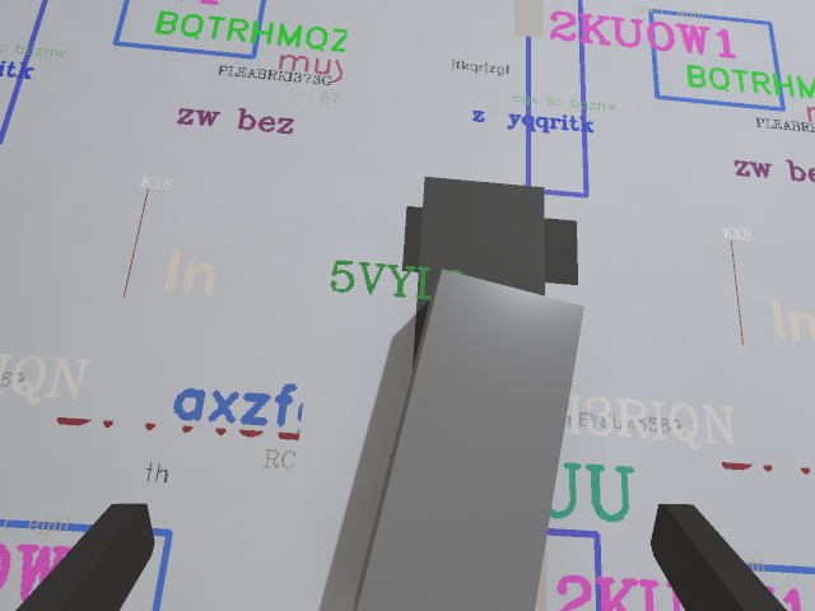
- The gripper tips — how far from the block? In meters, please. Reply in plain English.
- Around 0.085 m to the block.
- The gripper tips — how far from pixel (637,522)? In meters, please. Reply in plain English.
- Around 0.163 m to pixel (637,522).
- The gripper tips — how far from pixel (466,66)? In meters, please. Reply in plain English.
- Around 0.243 m to pixel (466,66).
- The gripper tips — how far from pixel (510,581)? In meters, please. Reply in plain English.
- Around 0.094 m to pixel (510,581).
